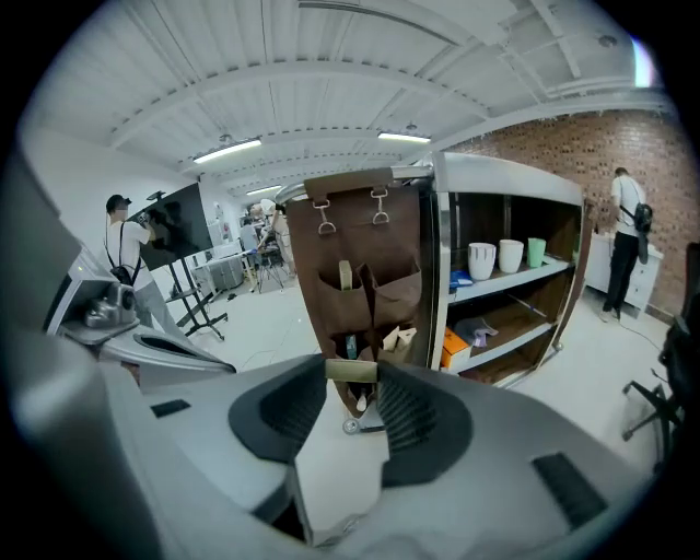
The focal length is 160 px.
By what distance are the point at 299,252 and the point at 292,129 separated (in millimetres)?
3536

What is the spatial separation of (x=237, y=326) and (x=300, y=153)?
3.976 m

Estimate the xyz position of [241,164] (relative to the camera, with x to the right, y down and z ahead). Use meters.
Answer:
(-2.687, -2.753, 3.080)

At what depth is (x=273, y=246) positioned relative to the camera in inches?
113.82

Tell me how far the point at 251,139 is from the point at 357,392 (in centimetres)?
329.9

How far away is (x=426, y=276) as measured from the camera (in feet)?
1.137

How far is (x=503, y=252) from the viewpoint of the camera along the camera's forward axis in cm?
38.4

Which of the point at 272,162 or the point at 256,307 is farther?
the point at 272,162

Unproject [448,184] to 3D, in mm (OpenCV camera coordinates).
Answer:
(180, -174, 255)

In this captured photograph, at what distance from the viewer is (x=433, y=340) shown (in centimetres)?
38.2

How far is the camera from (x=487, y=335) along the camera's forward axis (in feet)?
1.761

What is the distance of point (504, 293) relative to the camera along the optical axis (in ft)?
2.557

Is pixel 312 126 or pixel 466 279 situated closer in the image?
pixel 466 279

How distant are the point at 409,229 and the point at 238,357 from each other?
5.636ft

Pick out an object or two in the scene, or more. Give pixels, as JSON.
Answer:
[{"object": "bag carry white cups", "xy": [510, 257]}, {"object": "flat beige card", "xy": [335, 452]}]

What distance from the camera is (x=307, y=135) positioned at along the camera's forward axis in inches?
102.03

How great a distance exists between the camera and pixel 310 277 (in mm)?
345

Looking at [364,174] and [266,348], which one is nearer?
[364,174]
